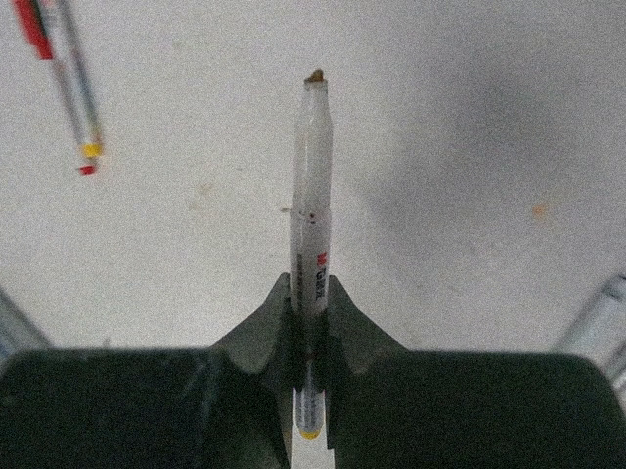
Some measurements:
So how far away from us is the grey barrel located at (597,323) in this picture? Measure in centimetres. Looking through the camera, the grey barrel located at (597,323) is about 18.1 cm away.
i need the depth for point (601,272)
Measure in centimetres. The camera depth at point (601,272) is 17.9 cm.
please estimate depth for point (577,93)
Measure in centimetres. Seen from the camera, point (577,93) lies at a depth of 16.4 cm.
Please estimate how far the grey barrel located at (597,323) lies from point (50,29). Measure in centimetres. distance from the grey barrel located at (597,323) to point (50,29) is roughly 33.6 cm
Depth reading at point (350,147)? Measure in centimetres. The distance from the camera to point (350,147) is 19.9 cm.
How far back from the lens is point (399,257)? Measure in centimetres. From where the picture was taken, point (399,257) is about 20.6 cm away.
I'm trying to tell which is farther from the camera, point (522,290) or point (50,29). Between point (522,290) and point (50,29), the more distant from the lens is point (50,29).
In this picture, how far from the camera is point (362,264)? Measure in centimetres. The z-distance from the camera to point (362,264) is 21.3 cm.
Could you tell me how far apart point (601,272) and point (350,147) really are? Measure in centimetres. Point (350,147) lies at a distance from point (601,272) of about 13.5 cm.
